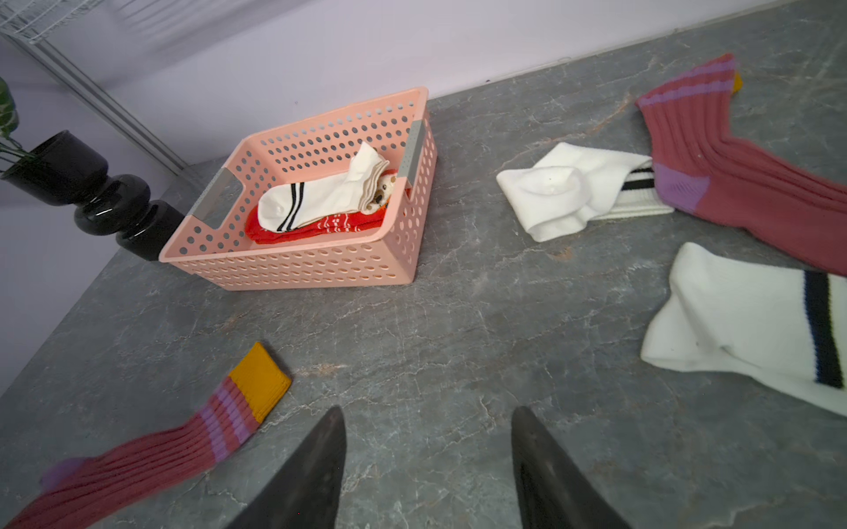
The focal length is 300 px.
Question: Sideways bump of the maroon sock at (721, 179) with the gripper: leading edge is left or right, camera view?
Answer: right

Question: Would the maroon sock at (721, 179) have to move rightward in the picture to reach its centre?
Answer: no

